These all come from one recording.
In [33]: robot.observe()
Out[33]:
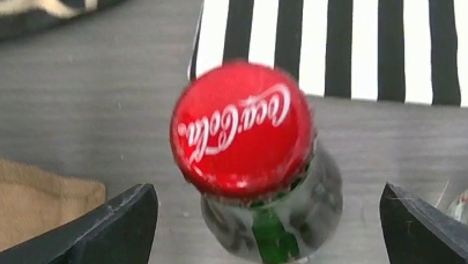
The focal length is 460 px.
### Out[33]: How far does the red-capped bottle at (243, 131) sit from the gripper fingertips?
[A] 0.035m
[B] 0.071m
B

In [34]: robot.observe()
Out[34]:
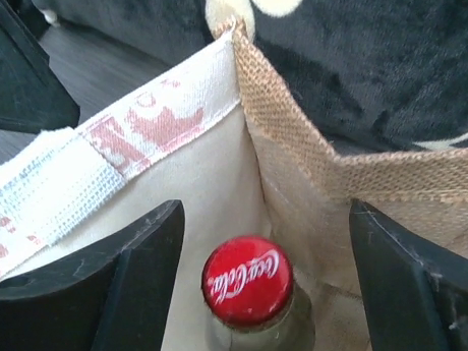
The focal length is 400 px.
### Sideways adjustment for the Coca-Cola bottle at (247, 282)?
left by 0.005m

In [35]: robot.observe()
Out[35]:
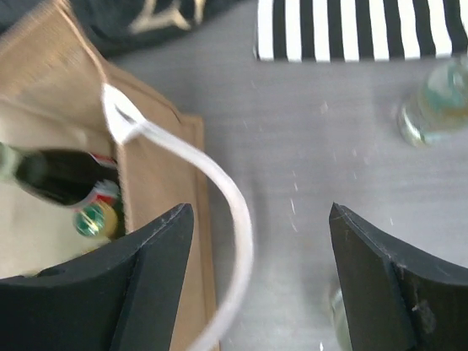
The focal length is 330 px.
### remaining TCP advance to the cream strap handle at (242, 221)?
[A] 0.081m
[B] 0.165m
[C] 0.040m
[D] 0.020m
A

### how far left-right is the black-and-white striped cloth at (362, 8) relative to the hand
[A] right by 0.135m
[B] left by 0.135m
A

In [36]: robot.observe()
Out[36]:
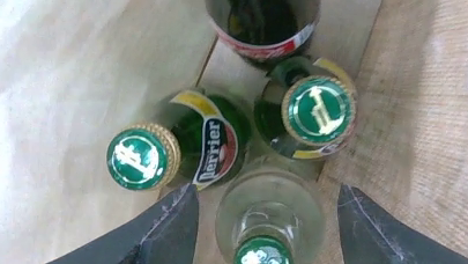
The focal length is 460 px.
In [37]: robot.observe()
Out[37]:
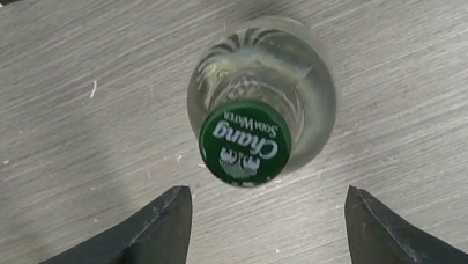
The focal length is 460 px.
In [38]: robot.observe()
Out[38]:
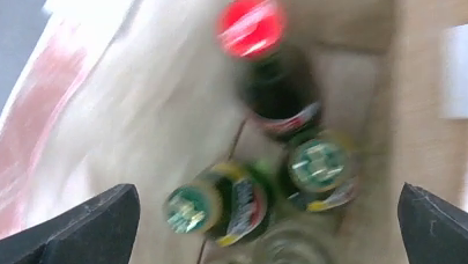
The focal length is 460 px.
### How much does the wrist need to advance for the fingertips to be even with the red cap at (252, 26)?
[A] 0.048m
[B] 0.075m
B

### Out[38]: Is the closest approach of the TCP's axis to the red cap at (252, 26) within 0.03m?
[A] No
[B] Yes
B

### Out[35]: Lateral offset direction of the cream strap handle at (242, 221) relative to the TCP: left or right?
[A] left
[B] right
A

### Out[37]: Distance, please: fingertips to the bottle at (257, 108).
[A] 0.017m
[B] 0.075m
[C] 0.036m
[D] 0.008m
C

